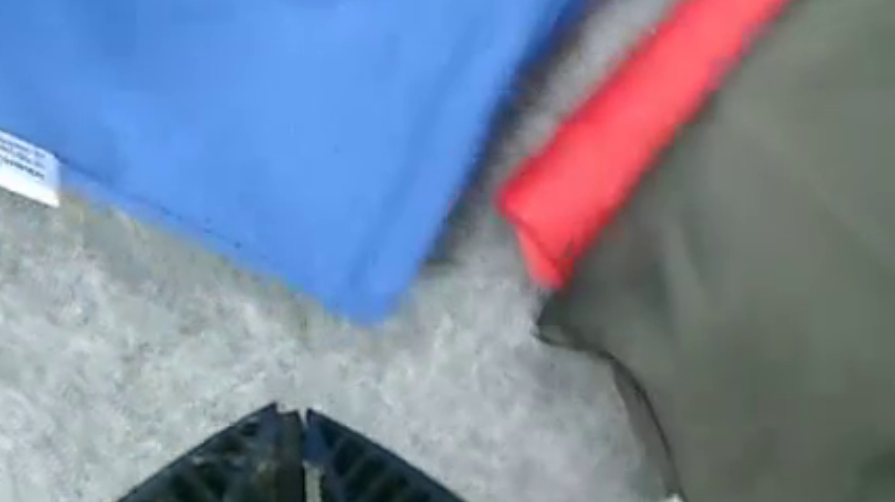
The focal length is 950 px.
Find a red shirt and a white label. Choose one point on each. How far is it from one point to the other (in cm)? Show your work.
Red shirt: pixel (688, 74), depth ≈ 19.1 cm
White label: pixel (17, 160), depth ≈ 20.2 cm
Offset in the image plane ≈ 13.9 cm
Depth offset = 20.2 − 19.1 = 1.1 cm
Total distance = √(offset in the image plane² + depth offset²) = √(13.9² + 1.1²) = 13.9 cm
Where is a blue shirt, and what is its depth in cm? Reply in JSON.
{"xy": [225, 9], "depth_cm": 19.4}
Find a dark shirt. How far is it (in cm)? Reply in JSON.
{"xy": [835, 347], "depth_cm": 17.8}
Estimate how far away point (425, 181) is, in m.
0.20
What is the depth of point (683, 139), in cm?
18.2
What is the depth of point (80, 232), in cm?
21.6
